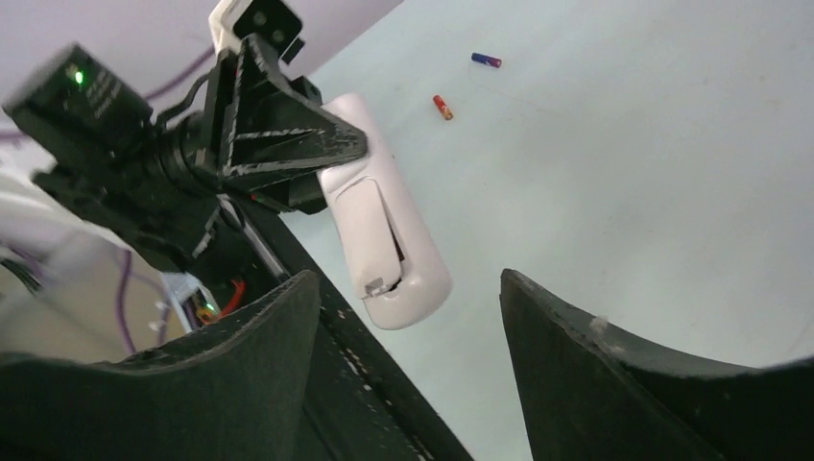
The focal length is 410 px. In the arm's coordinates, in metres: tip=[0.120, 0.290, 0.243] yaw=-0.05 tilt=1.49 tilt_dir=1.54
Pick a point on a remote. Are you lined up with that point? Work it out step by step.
Remote: pixel (384, 230)
Spot straight below the gripper: (499, 407)
Error right in the picture ≈ -0.021 m
Error up in the picture ≈ 0.043 m
Picture right, in the arm's axes = (cos(yaw), sin(yaw)) = (cos(-0.05), sin(-0.05)) = (0.999, -0.050)
Picture up, in the arm's axes = (-sin(yaw), cos(yaw)) = (0.050, 0.999)
Move = error right × picture right + error up × picture up = -0.021 × (0.999, -0.050) + 0.043 × (0.050, 0.999) = (-0.019, 0.044) m
New position = tip + move = (0.120, 0.290) + (-0.019, 0.044) = (0.101, 0.334) m
Length of the move = √((-0.019)² + 0.044²) = 0.048 m
Lined up (within 0.02 m)? 0.048 ≥ 0.02, so no
